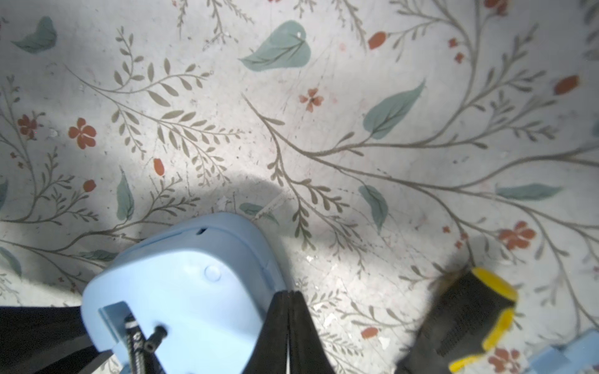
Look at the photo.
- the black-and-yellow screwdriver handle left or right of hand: right
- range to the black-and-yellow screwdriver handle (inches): 3.9
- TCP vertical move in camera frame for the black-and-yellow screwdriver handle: down
